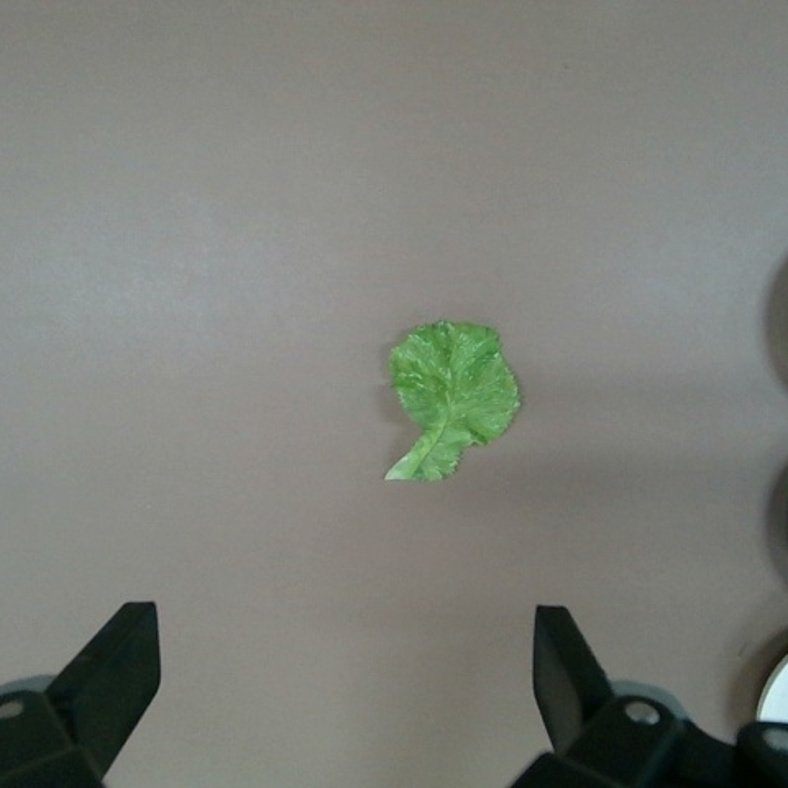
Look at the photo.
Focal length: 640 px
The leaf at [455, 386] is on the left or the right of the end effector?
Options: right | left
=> right
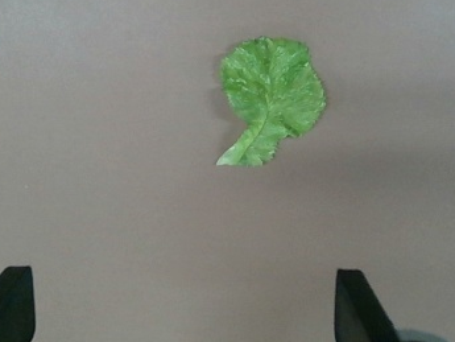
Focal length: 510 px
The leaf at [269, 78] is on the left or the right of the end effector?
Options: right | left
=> right
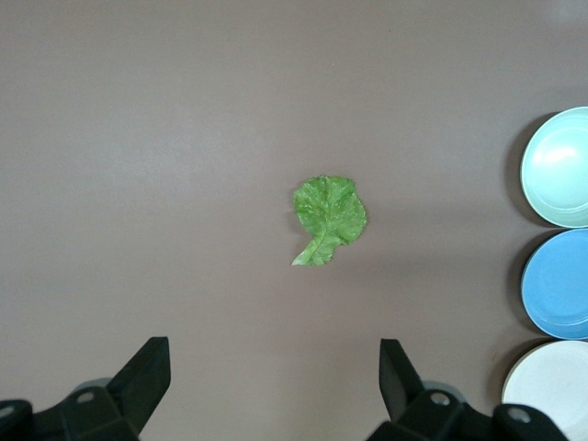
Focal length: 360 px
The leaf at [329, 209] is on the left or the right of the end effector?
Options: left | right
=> right
